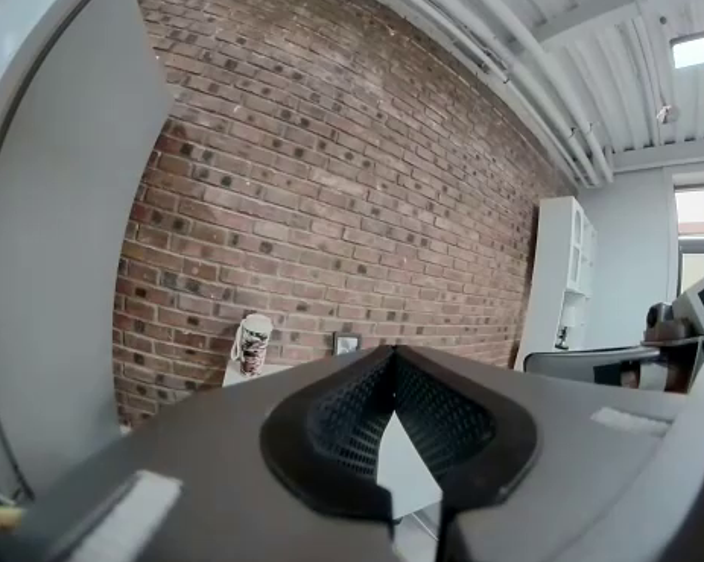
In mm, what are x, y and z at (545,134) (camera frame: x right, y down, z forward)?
(1589, -1177, 1246)

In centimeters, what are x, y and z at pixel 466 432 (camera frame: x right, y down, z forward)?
(3.5, 5.2, 6.6)

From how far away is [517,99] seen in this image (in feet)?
3.23

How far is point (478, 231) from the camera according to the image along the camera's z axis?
1099mm

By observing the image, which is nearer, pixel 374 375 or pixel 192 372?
pixel 374 375

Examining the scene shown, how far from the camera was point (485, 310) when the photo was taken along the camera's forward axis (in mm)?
1216

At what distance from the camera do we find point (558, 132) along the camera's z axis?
1123mm

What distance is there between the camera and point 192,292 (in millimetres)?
669

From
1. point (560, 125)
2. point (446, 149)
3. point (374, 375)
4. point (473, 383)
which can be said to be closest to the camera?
point (473, 383)

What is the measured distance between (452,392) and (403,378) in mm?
33

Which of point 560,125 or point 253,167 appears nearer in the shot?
point 253,167

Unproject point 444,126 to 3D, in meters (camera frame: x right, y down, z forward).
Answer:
(0.446, -0.758, 0.911)

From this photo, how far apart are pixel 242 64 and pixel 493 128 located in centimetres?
139.2

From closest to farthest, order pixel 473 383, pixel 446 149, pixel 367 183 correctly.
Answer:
1. pixel 473 383
2. pixel 367 183
3. pixel 446 149

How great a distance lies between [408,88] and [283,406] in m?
1.20

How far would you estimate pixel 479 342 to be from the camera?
1236mm

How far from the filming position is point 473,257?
111.0cm

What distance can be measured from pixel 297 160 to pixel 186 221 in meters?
0.40

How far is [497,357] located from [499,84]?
1.86 metres

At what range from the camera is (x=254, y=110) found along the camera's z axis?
620 millimetres

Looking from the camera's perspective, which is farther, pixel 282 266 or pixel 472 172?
pixel 472 172

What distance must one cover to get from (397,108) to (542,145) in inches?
61.96

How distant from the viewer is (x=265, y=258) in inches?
29.00
